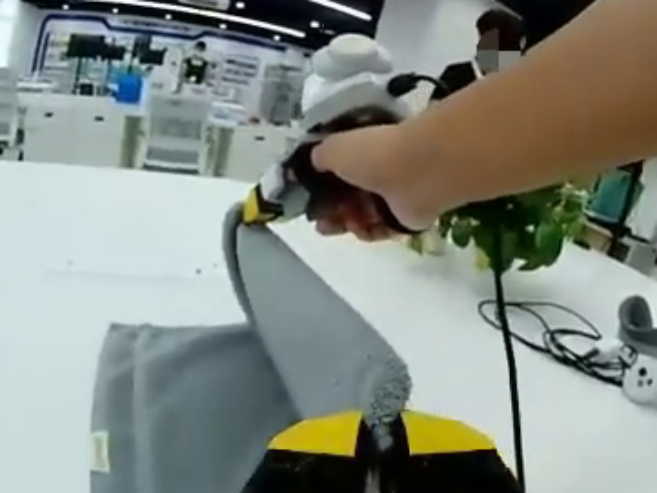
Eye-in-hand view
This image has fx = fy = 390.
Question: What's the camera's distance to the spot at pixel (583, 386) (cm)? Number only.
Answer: 44.6

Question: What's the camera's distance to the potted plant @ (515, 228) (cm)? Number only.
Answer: 63.1

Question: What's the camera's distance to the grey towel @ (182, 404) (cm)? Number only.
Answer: 31.1

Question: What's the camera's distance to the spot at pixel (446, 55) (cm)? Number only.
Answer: 304.5

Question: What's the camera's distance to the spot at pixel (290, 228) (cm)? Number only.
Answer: 84.1

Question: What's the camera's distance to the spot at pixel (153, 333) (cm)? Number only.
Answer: 39.4

